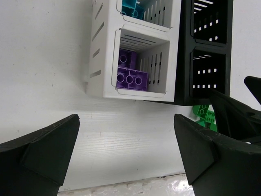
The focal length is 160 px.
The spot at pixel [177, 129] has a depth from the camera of 140 mm.
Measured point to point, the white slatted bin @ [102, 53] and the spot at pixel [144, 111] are 192 mm apart.
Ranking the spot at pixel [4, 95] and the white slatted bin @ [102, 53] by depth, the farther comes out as the spot at pixel [4, 95].
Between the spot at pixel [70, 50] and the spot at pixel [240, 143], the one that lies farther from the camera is the spot at pixel [70, 50].
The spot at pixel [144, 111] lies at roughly 359 mm from the camera.
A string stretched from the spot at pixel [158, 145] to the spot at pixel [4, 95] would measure 319 mm.
